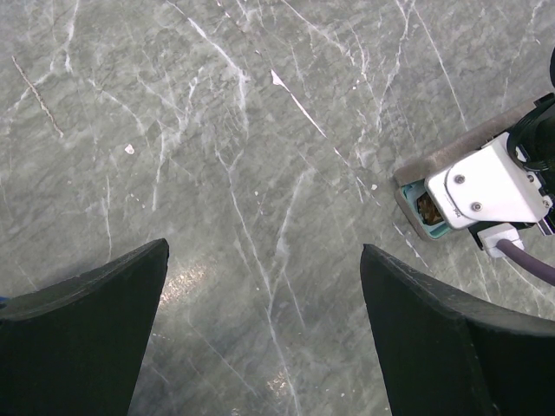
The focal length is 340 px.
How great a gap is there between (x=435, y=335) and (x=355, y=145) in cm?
31.9

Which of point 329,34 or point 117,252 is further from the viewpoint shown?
point 329,34

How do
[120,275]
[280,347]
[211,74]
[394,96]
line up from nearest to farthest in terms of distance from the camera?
1. [120,275]
2. [280,347]
3. [211,74]
4. [394,96]

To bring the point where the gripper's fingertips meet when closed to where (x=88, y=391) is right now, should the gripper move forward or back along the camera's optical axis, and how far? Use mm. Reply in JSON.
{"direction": "back", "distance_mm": 60}

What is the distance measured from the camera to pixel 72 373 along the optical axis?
8.1 centimetres

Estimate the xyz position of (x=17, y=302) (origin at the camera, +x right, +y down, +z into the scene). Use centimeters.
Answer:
(-6.1, 2.2, 8.0)

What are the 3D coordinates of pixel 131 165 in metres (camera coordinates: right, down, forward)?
(-0.145, -0.045, 0.338)

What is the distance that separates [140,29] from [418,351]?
1.375 feet

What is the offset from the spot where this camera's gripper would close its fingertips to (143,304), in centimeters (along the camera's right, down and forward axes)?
(-4.3, 1.7, -2.5)

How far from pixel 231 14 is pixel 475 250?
0.39 m

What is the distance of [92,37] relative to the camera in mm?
365

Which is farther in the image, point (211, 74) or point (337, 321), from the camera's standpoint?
point (211, 74)

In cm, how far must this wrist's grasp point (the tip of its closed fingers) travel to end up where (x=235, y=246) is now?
18.8

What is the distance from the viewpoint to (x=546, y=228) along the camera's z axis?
237 millimetres

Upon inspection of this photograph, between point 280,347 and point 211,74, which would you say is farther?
point 211,74

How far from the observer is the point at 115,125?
0.35 meters

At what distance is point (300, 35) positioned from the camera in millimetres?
402

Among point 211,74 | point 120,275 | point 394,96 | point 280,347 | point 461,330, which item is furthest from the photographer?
point 394,96

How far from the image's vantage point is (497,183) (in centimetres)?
20.4

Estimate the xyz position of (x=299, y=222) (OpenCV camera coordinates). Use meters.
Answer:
(0.024, 0.012, 0.348)

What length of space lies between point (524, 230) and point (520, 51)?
244 millimetres

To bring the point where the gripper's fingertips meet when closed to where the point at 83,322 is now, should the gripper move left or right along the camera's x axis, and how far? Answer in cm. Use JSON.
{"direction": "left", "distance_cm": 4.3}

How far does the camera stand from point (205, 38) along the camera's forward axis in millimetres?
384

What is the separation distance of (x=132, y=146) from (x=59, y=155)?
0.07 metres

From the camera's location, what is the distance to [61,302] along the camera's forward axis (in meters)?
0.08

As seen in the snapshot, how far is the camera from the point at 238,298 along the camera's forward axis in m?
0.32

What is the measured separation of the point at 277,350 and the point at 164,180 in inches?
7.78
